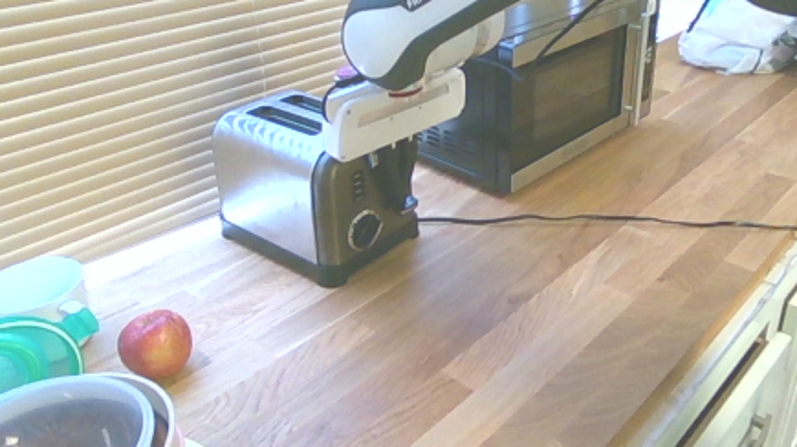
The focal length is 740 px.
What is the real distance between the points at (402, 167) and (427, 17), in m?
0.321
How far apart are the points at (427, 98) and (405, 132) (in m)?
0.051
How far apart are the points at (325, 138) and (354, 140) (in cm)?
3.4
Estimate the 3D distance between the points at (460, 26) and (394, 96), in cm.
24.0
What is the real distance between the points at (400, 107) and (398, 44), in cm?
21.4
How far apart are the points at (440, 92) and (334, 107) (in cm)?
15.1
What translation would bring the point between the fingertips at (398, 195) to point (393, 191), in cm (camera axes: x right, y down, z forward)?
-0.5, -0.5, -1.4
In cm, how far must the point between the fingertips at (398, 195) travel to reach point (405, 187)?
1.9
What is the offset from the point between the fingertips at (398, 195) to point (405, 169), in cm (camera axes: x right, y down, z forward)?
1.3, -3.3, -2.7
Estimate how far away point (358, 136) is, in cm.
85.3
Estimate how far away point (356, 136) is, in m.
0.851
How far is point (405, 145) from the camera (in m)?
0.926
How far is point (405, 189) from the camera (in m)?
0.962
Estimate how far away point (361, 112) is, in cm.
84.2
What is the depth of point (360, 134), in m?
0.854
